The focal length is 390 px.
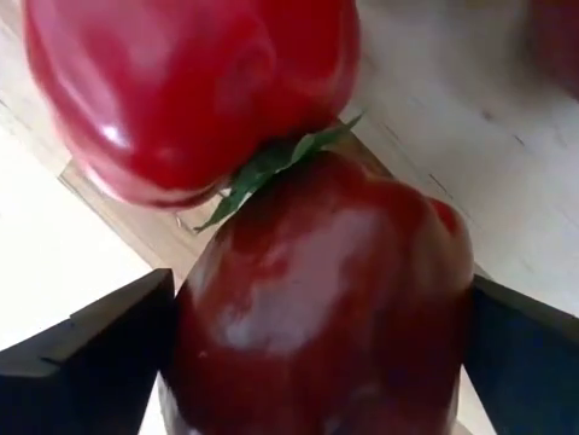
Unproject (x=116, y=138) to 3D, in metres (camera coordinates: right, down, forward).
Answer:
(-0.032, -0.015, 0.071)

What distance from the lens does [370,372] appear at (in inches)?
2.92

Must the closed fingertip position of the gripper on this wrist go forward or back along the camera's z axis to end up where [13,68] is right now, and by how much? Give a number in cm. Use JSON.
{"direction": "forward", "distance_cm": 2.1}

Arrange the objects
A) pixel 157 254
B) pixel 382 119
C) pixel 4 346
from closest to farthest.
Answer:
pixel 382 119 → pixel 157 254 → pixel 4 346

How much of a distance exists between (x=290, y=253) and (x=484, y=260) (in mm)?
81

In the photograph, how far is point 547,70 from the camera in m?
0.109

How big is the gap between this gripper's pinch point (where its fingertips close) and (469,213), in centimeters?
5.6

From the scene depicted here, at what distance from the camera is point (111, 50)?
0.066 m

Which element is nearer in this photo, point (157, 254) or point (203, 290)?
point (203, 290)

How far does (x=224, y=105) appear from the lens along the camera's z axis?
2.73 inches

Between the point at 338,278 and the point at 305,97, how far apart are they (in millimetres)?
36

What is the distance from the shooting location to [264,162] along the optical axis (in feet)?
0.270

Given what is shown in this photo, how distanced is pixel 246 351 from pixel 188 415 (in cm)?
2.2

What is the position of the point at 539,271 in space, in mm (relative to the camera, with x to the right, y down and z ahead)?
(79, 17, 126)

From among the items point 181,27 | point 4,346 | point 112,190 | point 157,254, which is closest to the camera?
point 181,27

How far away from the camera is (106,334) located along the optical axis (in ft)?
0.226

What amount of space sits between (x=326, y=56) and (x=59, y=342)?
0.229 feet

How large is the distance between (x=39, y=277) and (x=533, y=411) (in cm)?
17.2

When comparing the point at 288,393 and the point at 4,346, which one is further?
the point at 4,346

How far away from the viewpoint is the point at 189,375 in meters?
0.081

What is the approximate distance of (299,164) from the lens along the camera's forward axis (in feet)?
0.284

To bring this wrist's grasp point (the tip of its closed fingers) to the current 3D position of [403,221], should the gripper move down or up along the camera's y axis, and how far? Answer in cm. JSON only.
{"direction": "up", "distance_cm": 1.9}

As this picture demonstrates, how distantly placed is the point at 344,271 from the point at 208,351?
32 mm

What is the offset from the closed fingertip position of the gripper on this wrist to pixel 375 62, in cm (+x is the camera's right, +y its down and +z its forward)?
(1.9, -6.5, 0.4)

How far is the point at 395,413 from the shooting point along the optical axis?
0.078 meters

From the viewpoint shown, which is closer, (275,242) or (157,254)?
(275,242)

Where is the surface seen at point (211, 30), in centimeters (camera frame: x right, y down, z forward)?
(-1.3, -3.0, 6.3)
